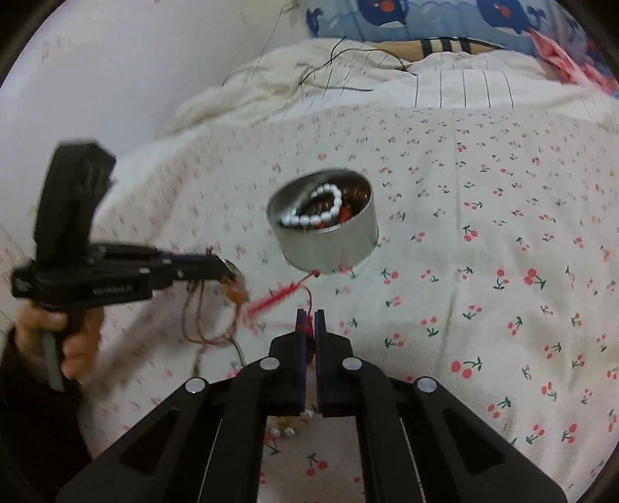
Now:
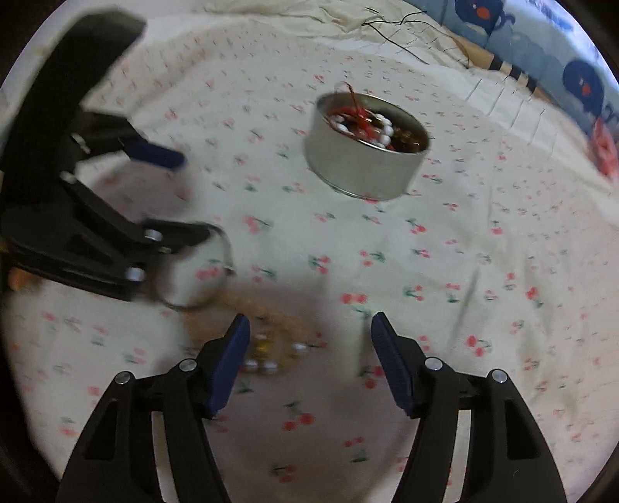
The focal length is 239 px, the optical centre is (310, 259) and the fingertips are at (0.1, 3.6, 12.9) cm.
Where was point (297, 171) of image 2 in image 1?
[277, 270]
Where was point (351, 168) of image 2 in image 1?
[312, 254]
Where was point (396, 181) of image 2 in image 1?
[358, 243]
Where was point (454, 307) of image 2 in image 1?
[435, 339]
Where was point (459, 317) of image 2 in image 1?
[441, 348]
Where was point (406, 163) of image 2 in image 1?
[357, 225]
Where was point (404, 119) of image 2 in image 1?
[348, 178]
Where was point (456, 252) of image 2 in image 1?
[431, 282]
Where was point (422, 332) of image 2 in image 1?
[407, 374]
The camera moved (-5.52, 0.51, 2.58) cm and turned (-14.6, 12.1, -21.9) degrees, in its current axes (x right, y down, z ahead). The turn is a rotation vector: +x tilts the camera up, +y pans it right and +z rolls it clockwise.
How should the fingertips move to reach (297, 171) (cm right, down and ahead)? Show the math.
Same point in image 1: (277, 270)
Lens distortion: small
Corrected for the turn = (277, 270) rotated by (14.6, -12.1, 21.9) degrees = (233, 184)
Disparity in x = 233 - 297 = -64 px
Pixels from centre = 233 - 310 = -77 px
Depth = (focal length * move right - pixels from centre * move ahead) / disparity = (239 * (-5.52) - (-77) * 2.58) / (-64) = (-1319.28 - (-198.66)) / (-64) = -1120.62 / (-64) = 17.5 cm
Right of the camera ~ -1.0 cm
Down from the camera ~ -6.8 cm
From the fingertips = (right, down, depth) - fingertips = (-1.0, -6.8, 17.5) - (0.1, 3.6, 12.9) = (-1.1, -10.4, 4.6) cm
Between the fingers? no
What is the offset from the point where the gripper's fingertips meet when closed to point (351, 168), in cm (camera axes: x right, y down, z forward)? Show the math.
Same point in image 1: (312, 254)
Lens distortion: small
Corrected for the turn = (312, 254) rotated by (14.6, -12.1, 21.9) degrees = (275, 183)
Disparity in x = 275 - 351 = -76 px
Pixels from centre = 275 - 310 = -35 px
Depth = (focal length * move right - pixels from centre * move ahead) / disparity = (239 * (-5.52) - (-35) * 2.58) / (-76) = (-1319.28 - (-90.3)) / (-76) = -1228.98 / (-76) = 16.2 cm
Right of the camera ~ 2.9 cm
Down from the camera ~ -6.6 cm
From the fingertips = (right, down, depth) - fingertips = (2.9, -6.6, 16.2) - (0.1, 3.6, 12.9) = (2.8, -10.2, 3.3) cm
Between the fingers? no
